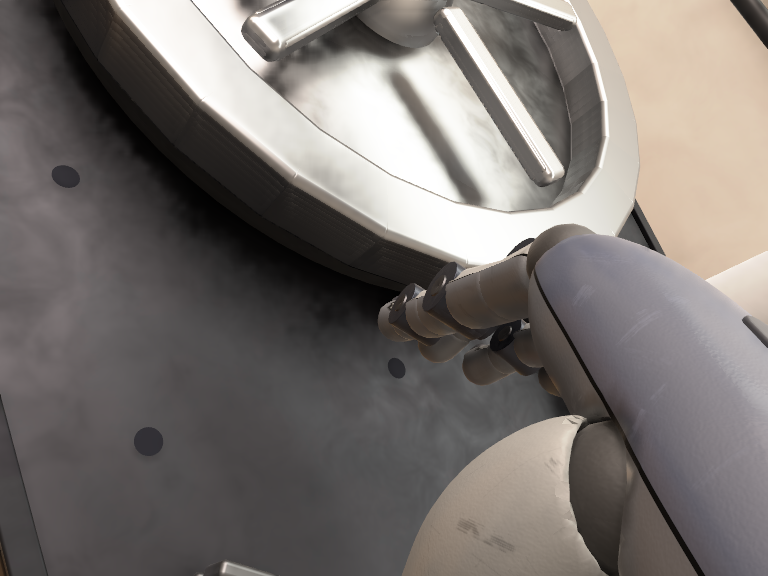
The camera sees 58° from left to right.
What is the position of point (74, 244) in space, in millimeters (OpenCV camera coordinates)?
(-294, -41, 652)

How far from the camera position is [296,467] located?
68.6 cm

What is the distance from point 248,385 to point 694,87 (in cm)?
251.9

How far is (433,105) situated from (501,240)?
282mm

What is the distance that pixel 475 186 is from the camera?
3.182 feet

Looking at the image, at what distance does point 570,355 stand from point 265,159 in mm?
585

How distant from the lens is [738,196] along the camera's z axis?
2.581 meters

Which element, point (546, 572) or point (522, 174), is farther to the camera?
point (522, 174)

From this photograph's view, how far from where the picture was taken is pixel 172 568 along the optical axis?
57.9cm

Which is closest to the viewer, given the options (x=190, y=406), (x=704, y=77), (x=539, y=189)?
(x=190, y=406)

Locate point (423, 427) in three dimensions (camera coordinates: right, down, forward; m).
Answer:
(0.046, 0.163, 0.803)

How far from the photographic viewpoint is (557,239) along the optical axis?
14.0 cm

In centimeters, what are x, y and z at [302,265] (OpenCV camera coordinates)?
(-9.5, -2.6, 80.2)

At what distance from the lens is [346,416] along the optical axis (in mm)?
747

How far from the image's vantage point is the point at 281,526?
650 millimetres

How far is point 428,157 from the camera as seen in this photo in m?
0.935

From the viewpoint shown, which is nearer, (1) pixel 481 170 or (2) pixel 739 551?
(2) pixel 739 551

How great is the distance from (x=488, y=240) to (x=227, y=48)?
35.4 centimetres

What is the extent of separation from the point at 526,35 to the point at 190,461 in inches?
39.37

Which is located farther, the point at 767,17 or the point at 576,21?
the point at 576,21

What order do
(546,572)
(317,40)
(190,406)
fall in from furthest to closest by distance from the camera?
1. (317,40)
2. (190,406)
3. (546,572)

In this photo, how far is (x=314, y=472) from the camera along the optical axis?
27.37 inches

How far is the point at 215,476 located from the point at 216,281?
0.668 feet
